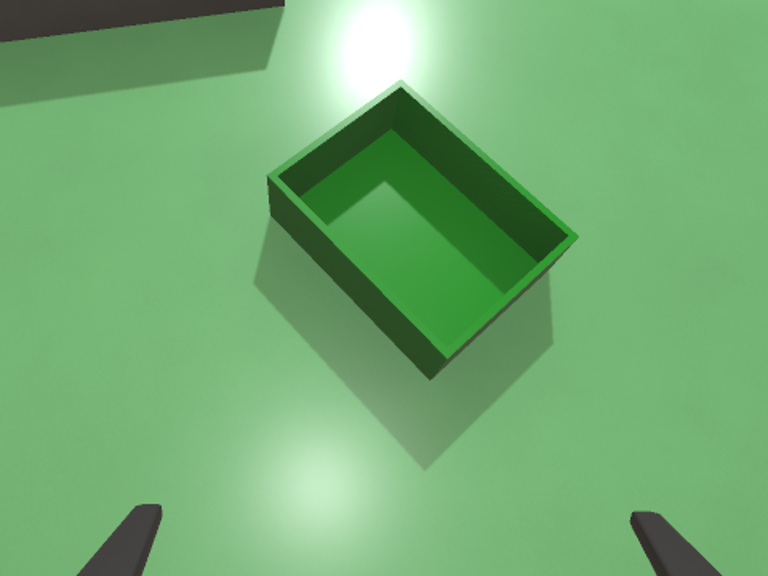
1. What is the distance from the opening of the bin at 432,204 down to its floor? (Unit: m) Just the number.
0.021
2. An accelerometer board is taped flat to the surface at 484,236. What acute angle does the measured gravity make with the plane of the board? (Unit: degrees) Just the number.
90
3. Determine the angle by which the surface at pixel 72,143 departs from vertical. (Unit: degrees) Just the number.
90
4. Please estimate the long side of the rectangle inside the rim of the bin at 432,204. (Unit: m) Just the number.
0.068
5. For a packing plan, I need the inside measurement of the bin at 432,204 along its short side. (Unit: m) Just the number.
0.050
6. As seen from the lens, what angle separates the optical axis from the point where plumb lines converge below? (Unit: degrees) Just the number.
24
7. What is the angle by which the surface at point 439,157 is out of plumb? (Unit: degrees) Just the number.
1
